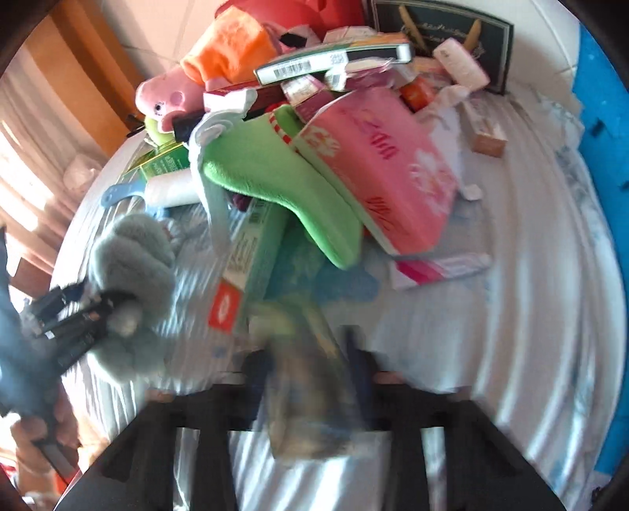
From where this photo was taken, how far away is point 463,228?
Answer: Its depth is about 8.3 in.
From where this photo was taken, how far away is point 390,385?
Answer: Its depth is about 3.2 in.
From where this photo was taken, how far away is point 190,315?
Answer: Its depth is about 9.6 in.
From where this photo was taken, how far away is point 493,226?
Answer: Its depth is about 8.0 in.
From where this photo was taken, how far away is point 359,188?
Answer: Its depth is about 6.2 in.
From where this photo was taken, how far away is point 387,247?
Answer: Its depth is about 7.4 in.
